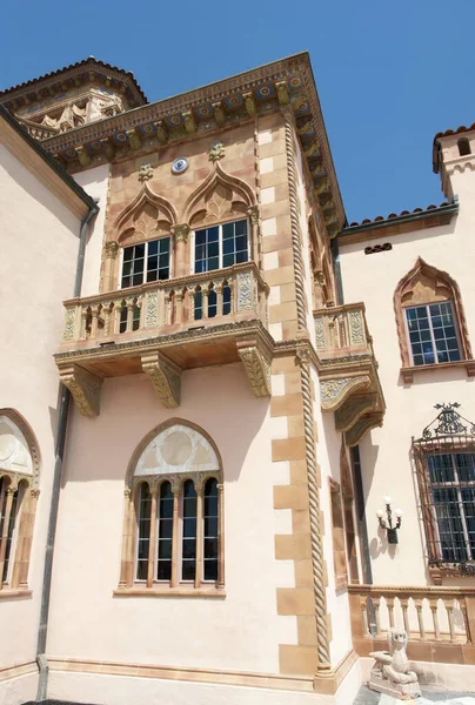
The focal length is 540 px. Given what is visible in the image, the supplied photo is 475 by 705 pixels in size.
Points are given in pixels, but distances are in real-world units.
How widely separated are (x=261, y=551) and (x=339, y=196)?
30.1 ft

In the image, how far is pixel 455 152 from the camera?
46.3 feet

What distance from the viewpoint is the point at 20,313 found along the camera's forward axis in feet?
29.0

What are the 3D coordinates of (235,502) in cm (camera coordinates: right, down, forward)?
(-3, 218, 789)

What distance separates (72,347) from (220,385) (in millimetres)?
2593

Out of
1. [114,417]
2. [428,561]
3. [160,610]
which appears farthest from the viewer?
[428,561]

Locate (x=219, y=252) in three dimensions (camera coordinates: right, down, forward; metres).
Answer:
(-0.33, -1.83, 9.90)

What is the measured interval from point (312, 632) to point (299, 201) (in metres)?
7.18

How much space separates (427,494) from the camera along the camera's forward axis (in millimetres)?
11320

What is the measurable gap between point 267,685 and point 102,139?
10.3 m

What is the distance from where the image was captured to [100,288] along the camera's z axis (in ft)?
34.1

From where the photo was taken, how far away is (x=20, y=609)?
7938 mm

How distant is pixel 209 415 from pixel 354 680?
4461mm

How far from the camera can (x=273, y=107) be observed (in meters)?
10.3

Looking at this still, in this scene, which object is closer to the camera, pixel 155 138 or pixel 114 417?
pixel 114 417

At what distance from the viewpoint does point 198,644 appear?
7.46 meters

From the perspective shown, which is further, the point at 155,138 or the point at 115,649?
the point at 155,138

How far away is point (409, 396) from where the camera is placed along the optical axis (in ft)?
39.9

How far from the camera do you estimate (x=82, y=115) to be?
17219 millimetres

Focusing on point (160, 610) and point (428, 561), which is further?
point (428, 561)

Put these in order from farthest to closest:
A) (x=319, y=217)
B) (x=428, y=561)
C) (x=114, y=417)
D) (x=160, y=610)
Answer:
(x=319, y=217) > (x=428, y=561) > (x=114, y=417) > (x=160, y=610)

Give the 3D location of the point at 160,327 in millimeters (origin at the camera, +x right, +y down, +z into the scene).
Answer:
(-1214, -398, 8547)

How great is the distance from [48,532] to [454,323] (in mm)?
9745
